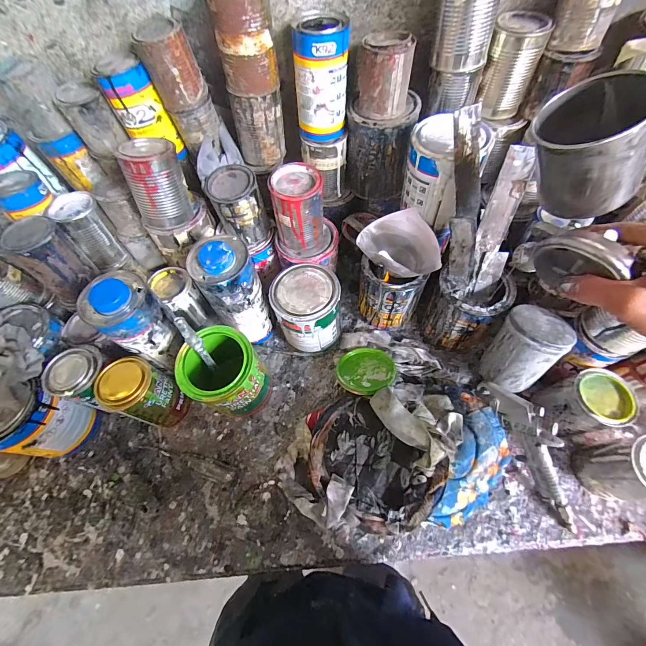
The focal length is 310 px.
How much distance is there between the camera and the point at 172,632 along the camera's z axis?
1100mm

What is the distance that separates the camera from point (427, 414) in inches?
17.75

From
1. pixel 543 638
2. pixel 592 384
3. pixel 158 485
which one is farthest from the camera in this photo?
pixel 543 638

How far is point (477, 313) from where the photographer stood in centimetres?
44.3

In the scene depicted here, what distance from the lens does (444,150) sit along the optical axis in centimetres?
39.5

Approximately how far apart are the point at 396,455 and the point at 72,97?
698 mm

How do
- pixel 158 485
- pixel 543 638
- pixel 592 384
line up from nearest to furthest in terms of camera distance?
pixel 592 384, pixel 158 485, pixel 543 638

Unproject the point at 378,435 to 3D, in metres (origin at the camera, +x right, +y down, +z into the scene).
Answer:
(0.080, 0.162, 0.455)

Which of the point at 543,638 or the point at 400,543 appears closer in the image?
the point at 400,543

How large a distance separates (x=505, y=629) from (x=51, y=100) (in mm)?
1842

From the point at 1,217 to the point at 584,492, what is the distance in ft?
3.154

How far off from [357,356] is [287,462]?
19.9 cm

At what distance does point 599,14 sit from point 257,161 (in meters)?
0.473

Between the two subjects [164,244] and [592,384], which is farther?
[164,244]

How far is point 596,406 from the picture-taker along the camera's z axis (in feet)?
1.328

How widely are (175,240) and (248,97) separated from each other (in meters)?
0.231

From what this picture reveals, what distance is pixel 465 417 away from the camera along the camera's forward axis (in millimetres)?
445

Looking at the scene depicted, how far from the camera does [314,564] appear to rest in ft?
1.401

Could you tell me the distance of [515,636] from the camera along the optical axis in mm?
1105

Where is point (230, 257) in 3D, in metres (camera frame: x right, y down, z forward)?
(-0.122, -0.086, 0.412)

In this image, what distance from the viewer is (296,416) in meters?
0.514

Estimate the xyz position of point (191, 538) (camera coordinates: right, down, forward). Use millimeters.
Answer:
(-185, 302, 444)

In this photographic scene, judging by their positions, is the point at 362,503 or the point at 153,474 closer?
the point at 362,503
